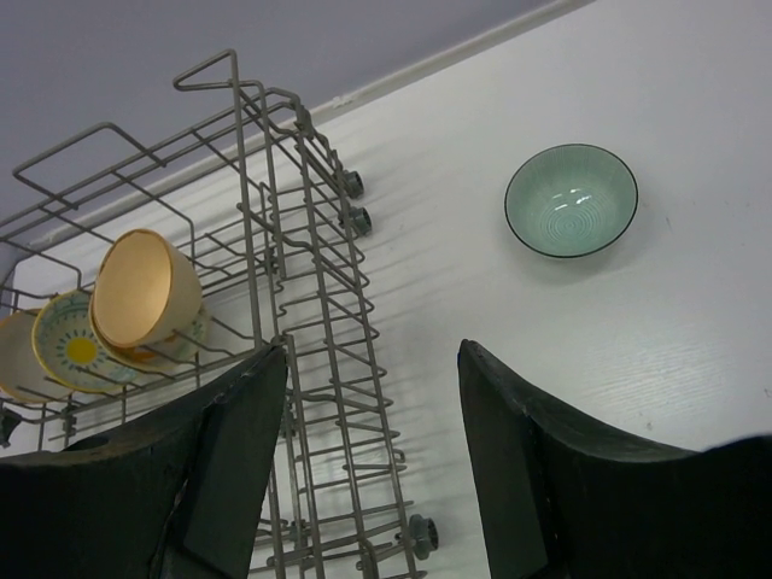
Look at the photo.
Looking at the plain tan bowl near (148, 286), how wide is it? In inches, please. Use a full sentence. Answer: Width-wise, the plain tan bowl near (148, 286) comes in at 4.2 in.
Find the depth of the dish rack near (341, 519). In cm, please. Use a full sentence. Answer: Looking through the camera, the dish rack near (341, 519) is about 43.9 cm away.
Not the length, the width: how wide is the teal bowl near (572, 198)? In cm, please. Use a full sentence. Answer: Side to side, the width of the teal bowl near (572, 198) is about 11.2 cm.
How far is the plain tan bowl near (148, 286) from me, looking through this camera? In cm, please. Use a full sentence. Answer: The estimated depth of the plain tan bowl near (148, 286) from the camera is 46.3 cm.
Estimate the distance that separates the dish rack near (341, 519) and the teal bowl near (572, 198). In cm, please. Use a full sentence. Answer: The dish rack near (341, 519) and the teal bowl near (572, 198) sit about 37.6 cm from each other.
